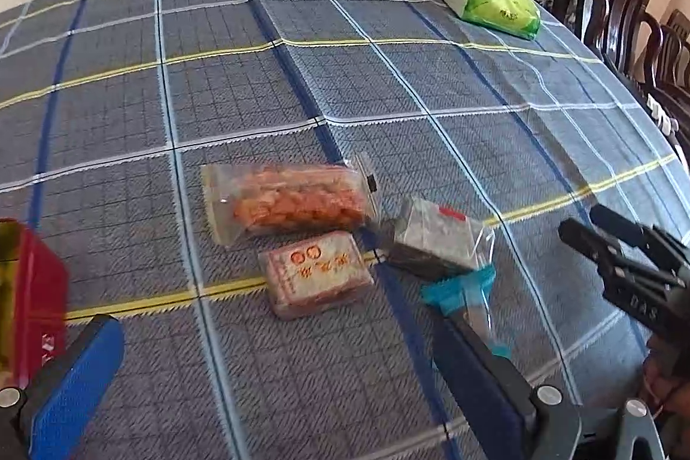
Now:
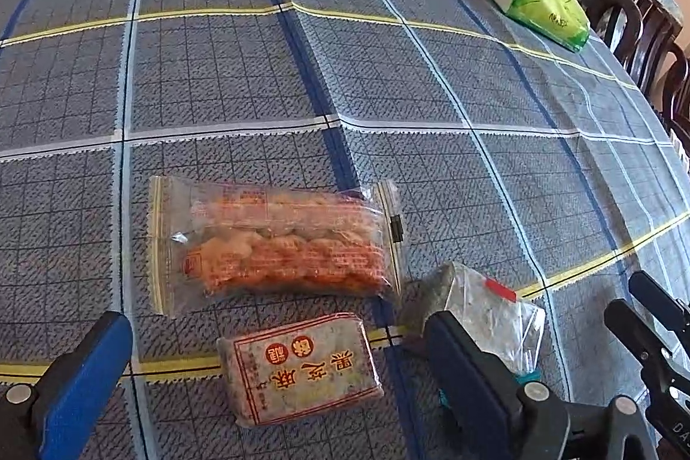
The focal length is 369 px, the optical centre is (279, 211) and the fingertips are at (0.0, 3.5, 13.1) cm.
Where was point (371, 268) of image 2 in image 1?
[354, 204]
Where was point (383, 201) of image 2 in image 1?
[359, 165]
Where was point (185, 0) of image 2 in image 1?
[199, 45]
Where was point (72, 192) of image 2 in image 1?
[141, 185]
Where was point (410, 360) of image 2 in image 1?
[395, 272]
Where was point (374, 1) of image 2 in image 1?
[345, 27]
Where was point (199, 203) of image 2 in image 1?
[236, 177]
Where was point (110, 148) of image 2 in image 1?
[165, 154]
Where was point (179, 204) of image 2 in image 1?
[222, 180]
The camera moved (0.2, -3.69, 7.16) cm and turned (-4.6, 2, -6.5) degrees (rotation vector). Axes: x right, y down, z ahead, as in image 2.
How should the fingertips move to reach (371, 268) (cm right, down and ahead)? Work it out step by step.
In image 1: (354, 204)
Lens distortion: small
Corrected for the turn = (354, 204) rotated by (4.6, -2, 6.5) degrees = (343, 182)
Shift in y = 182 - 268 = -86 px
Pixels from centre = 182 - 211 = -29 px
Depth = (focal length × move down - pixels from centre × move ahead) / shift = (369 × (-3.69) - (-29) × 7.16) / (-86) = (-1361.61 - (-207.64)) / (-86) = -1153.97 / (-86) = 13.4 cm
Right of the camera = (x - centre x) × depth / focal length = (371 - 279) × 13.4 / 369 = 3.3 cm
Down from the camera = (y - centre y) × depth / focal length = (268 - 211) × 13.4 / 369 = 2.1 cm
From the fingertips = (right, down, depth) - fingertips = (3.3, 2.1, 13.4) - (0.0, 3.5, 13.1) = (3.3, -1.4, 0.3) cm
Between the fingers? maybe
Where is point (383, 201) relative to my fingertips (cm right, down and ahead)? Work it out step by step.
In image 1: (359, 165)
Lens distortion: small
Corrected for the turn = (359, 165) rotated by (4.6, -2, 6.5) degrees = (353, 144)
Shift in y = 144 - 201 = -57 px
Pixels from centre = 144 - 211 = -67 px
Depth = (focal length × move down - pixels from centre × move ahead) / shift = (369 × (-3.69) - (-67) × 7.16) / (-57) = (-1361.61 - (-479.72)) / (-57) = -881.89 / (-57) = 15.5 cm
Right of the camera ≈ 4.5 cm
Down from the camera ≈ -0.4 cm
From the fingertips = (right, down, depth) - fingertips = (4.5, -0.4, 15.5) - (0.0, 3.5, 13.1) = (4.5, -3.9, 2.4) cm
Between the fingers? no
